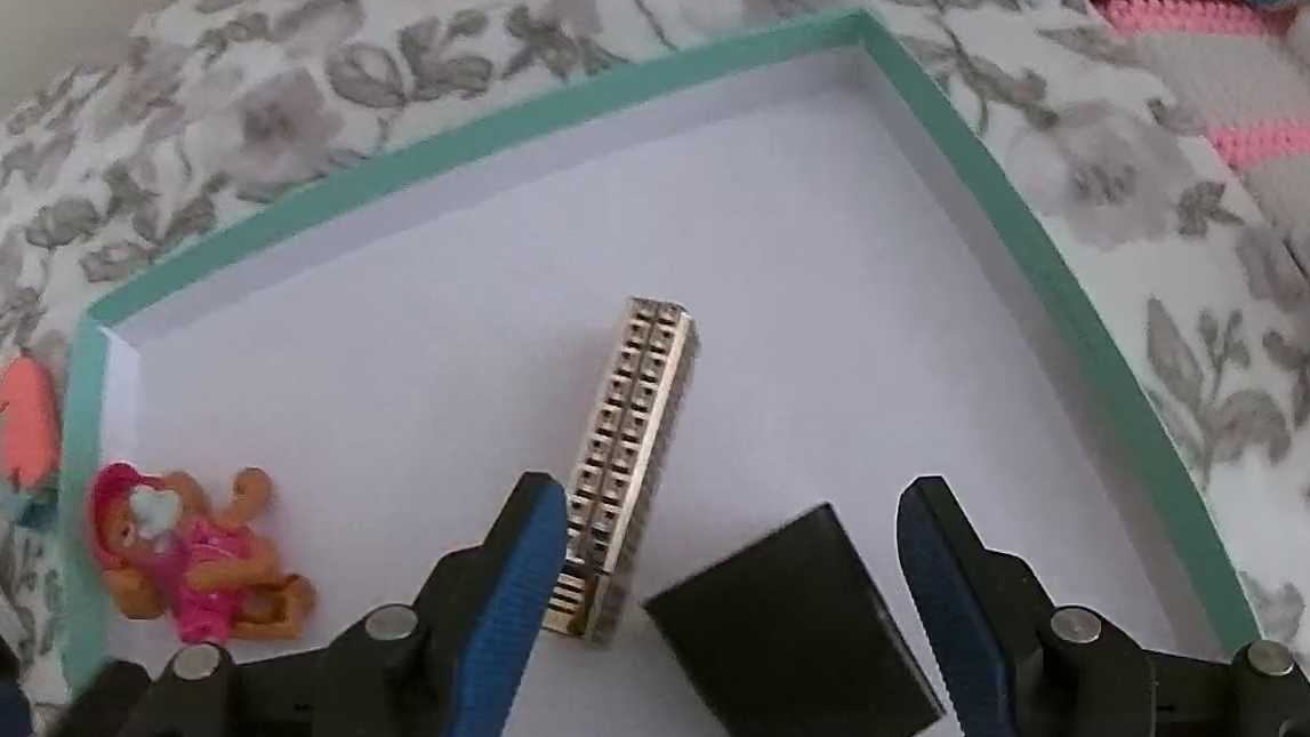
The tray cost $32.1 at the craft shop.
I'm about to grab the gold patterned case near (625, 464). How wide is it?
approximately 18 mm
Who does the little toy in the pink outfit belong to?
I can't tell who owns the toy from a photo.
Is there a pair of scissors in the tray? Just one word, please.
No
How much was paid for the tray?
$32.1
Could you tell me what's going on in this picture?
A gripper with blue-padded fingers is above a shallow white tray with a green rim, which holds a small toy figure in pink, a long gold-coloured object and a black box-like object, all on a floral fabric.
